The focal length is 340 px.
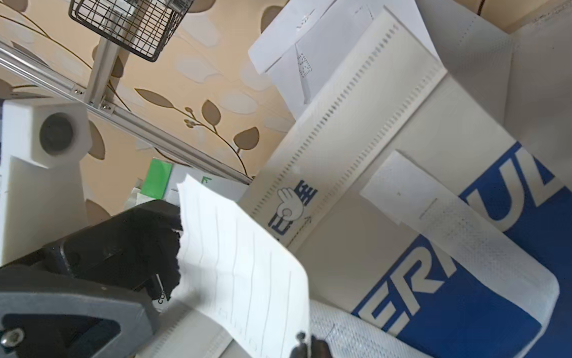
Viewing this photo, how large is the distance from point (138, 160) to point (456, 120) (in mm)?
835

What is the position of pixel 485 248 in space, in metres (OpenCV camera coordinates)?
(0.099, 0.032, 0.164)

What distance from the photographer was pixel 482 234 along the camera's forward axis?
0.161 m

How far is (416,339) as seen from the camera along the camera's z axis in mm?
186

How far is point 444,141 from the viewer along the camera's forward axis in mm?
146

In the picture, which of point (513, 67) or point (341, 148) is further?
point (513, 67)

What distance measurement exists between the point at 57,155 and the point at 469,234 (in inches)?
8.49

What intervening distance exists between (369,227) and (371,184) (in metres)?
0.021

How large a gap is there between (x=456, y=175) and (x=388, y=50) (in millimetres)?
64

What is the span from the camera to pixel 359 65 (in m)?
0.132

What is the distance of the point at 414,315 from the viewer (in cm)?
18.1

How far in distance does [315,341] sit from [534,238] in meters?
0.131

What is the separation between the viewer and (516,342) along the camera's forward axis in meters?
0.185

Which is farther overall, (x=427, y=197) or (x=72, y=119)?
(x=72, y=119)

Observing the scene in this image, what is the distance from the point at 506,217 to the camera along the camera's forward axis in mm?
158

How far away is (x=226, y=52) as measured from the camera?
1.901ft

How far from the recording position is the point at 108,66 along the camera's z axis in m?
0.677

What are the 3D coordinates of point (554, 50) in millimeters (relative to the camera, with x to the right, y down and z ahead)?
(290, -130, 347)

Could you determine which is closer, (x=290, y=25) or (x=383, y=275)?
(x=383, y=275)

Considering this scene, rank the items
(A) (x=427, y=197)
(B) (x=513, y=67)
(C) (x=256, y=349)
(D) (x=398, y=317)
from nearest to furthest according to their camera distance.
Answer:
1. (C) (x=256, y=349)
2. (A) (x=427, y=197)
3. (D) (x=398, y=317)
4. (B) (x=513, y=67)

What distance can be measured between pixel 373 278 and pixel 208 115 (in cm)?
63.0

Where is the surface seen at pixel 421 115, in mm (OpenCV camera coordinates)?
(58, -25, 141)

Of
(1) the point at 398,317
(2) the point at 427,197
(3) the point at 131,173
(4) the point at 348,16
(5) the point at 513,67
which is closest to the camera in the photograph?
(2) the point at 427,197
